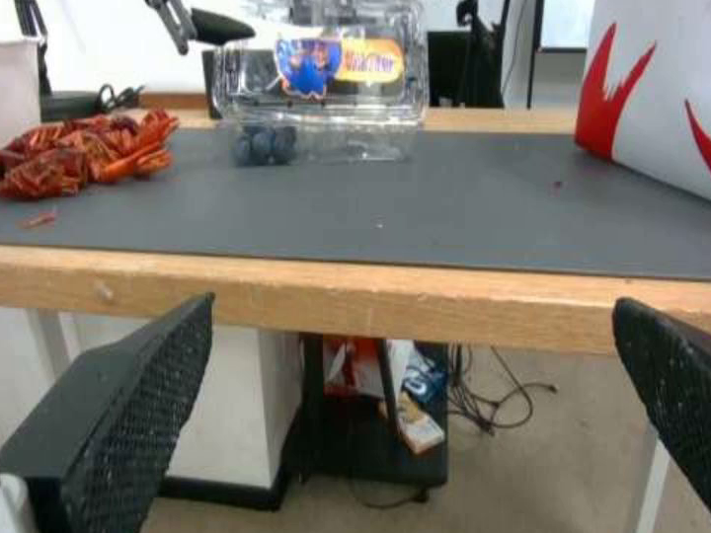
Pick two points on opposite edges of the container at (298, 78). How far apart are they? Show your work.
Physical size ≈ 21.0 cm
Edges: (211, 78), (428, 78)
Size in the image = 428 - 211 = 217 px
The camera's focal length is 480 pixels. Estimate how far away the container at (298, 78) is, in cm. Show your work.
Depth = focal length × physical size / size in the image = 480 × 21.0 / 217 = 46.5 cm
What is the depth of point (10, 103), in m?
0.472
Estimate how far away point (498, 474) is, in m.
1.301
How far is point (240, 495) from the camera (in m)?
1.213
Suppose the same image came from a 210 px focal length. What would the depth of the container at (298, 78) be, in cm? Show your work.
Depth = focal length × physical size / size in the image = 210 × 21.0 / 217 = 20.3 cm
